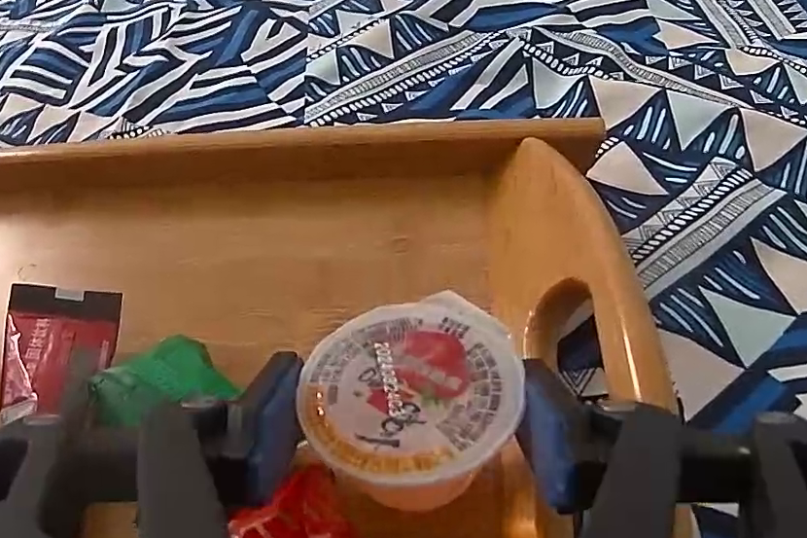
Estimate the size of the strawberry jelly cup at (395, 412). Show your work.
Real size ≈ 4.2 cm
Edges: (340, 477), (483, 311)
Size in pixels = √((483 − 340)² + (477 − 311)²) = 219 px
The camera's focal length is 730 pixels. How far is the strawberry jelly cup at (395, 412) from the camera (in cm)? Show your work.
Distance = focal length × real size / size in pixels = 730 × 4.2 / 219 = 14.0 cm
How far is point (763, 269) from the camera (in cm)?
21.3
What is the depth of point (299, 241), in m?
0.24
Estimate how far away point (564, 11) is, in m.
0.36
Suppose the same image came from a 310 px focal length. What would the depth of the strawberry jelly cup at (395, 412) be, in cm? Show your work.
Distance = focal length × real size / size in pixels = 310 × 4.2 / 219 = 5.9 cm
